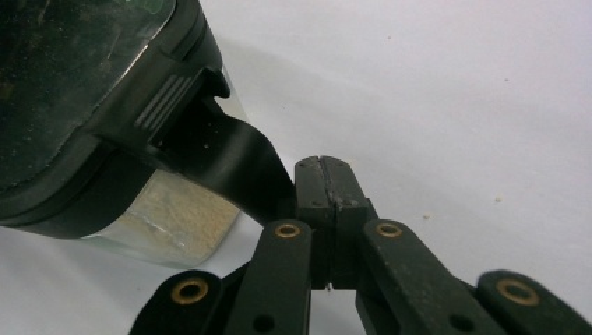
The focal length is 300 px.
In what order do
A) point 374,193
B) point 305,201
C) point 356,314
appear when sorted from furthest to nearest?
point 374,193
point 356,314
point 305,201

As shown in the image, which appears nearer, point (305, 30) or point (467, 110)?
point (467, 110)

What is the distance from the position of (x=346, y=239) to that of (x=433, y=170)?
84 mm

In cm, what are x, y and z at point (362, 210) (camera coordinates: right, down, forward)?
(1.7, 1.1, 7.5)

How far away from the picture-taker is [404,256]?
0.061 m

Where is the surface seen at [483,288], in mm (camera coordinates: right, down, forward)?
(34, 22, 55)

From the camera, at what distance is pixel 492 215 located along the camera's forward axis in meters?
0.128

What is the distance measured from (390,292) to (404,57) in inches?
5.96

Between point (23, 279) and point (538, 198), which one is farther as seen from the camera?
point (23, 279)

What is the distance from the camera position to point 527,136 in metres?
0.141

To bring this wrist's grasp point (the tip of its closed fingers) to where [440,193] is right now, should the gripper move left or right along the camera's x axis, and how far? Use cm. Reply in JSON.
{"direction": "right", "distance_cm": 5.6}

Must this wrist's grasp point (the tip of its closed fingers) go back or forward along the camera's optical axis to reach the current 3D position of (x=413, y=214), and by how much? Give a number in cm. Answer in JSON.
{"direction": "forward", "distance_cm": 2.1}

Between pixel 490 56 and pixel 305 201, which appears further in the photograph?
pixel 490 56

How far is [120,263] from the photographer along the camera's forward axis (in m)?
0.145

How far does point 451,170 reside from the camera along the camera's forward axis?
0.458 feet

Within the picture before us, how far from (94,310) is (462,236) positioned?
166 mm

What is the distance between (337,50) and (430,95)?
6.1 centimetres

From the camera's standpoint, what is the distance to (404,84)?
165 millimetres

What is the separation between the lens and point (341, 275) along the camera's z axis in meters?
0.078

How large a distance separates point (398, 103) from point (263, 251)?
4.94 inches

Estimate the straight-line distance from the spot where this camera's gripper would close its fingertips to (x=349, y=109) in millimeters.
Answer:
66

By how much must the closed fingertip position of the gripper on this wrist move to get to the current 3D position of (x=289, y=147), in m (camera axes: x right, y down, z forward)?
(-0.012, -0.017, 0.046)

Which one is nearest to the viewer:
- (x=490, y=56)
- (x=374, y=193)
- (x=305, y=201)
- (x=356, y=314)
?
(x=305, y=201)

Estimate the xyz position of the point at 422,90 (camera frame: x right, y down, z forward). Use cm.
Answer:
(6.8, -4.1, 16.1)

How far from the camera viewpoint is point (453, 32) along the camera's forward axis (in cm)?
17.5

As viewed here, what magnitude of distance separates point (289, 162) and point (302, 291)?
0.105 meters

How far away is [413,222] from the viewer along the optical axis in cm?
13.2
